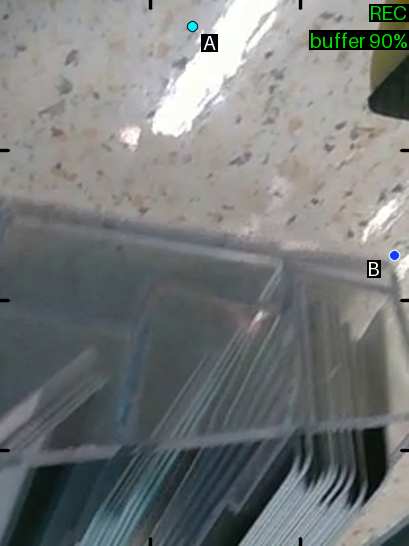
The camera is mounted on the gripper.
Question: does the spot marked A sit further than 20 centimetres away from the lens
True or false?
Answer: False

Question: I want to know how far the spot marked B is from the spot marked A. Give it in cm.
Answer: Around 7.6 centimetres

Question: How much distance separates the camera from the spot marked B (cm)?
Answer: Around 18.3 centimetres

